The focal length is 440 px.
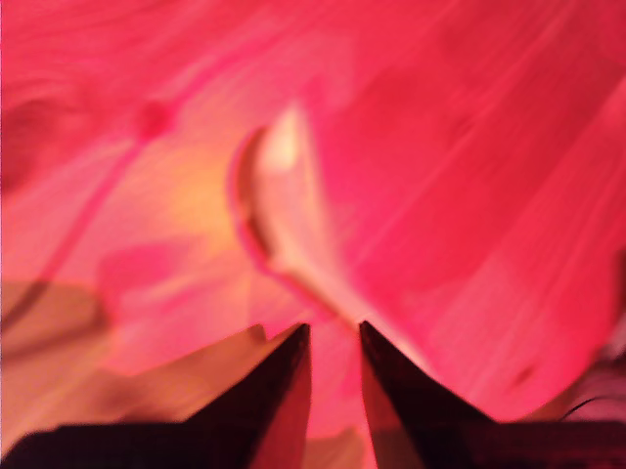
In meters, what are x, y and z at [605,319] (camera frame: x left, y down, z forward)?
(-0.153, 0.042, 0.242)

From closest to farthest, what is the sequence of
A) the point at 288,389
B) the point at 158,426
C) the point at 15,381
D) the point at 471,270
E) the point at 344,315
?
the point at 158,426 < the point at 288,389 < the point at 15,381 < the point at 344,315 < the point at 471,270

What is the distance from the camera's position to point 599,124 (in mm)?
246

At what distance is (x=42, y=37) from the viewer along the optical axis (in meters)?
0.14

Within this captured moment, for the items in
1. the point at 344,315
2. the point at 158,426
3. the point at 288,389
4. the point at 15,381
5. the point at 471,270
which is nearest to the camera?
the point at 158,426

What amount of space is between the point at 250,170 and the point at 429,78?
3.75 inches

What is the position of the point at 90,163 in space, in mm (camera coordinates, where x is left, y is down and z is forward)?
(76, -26, 146)

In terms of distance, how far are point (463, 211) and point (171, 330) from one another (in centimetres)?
13.6

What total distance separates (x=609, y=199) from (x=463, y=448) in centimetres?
24.3

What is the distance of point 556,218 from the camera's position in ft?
0.75

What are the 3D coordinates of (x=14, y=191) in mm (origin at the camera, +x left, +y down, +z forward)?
(96, -16, 137)

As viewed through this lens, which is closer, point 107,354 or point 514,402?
point 107,354

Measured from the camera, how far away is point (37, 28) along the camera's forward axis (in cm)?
14.1

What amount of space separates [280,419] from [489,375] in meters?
0.15

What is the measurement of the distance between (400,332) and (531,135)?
0.403 feet

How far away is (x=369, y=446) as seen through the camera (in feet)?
0.60

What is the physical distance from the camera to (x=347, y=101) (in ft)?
0.60

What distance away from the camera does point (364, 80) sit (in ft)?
0.61

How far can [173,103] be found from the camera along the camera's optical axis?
156mm

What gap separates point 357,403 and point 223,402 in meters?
0.10

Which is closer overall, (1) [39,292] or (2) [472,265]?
(1) [39,292]

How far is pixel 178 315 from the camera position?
15.5 cm
